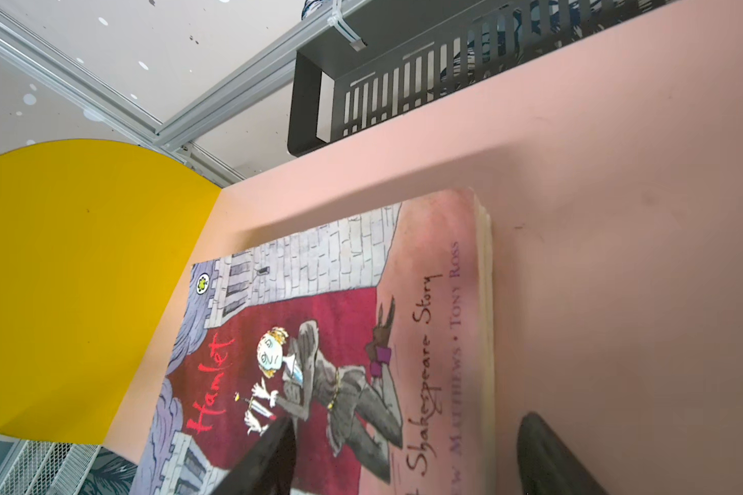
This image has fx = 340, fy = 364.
- Give the depth of the book at 336,329 relative to the camera.
- 5.4in
- Within 2in, is the end effector aimed at the book at 336,329? True or false?
- true
